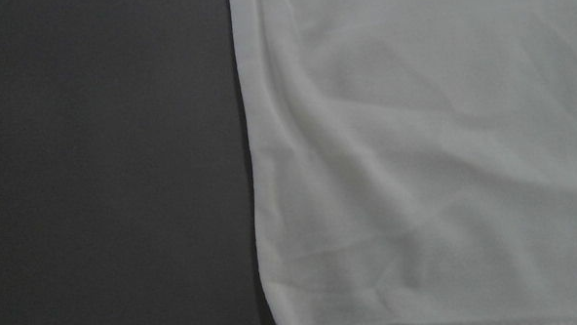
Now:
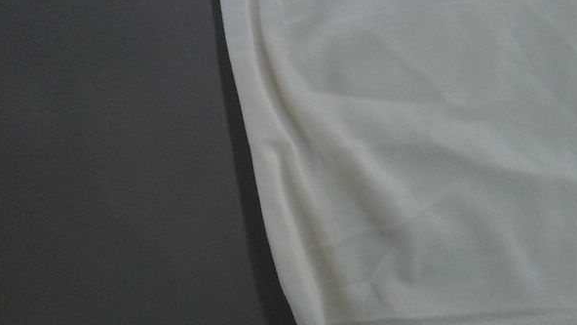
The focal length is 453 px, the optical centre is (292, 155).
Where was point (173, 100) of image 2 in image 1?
[184, 104]
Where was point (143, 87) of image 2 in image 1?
[154, 91]
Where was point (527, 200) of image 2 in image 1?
[535, 209]
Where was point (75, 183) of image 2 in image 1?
[85, 186]
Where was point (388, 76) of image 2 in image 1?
[397, 84]
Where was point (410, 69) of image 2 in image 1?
[419, 77]
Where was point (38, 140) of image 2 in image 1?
[49, 142]
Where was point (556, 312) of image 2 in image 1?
[562, 322]
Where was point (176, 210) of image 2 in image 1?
[185, 214]
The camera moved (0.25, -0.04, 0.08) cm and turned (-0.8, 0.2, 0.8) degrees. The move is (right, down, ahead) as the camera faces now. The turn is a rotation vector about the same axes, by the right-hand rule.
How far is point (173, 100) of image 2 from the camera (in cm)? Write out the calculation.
Match in image 1: (184, 104)
Lens distortion: small
Corrected for the turn = (184, 104) rotated by (0.8, -0.2, -0.8) degrees = (181, 99)
Shift in x = 181 - 173 = 8 px, too small to triangulate
Depth ~ 16.2 cm
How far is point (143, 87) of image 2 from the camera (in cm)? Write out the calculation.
Match in image 1: (154, 91)
Lens distortion: small
Corrected for the turn = (154, 91) rotated by (0.8, -0.2, -0.8) degrees = (151, 86)
Shift in x = 151 - 143 = 8 px, too small to triangulate
Depth ~ 16.1 cm
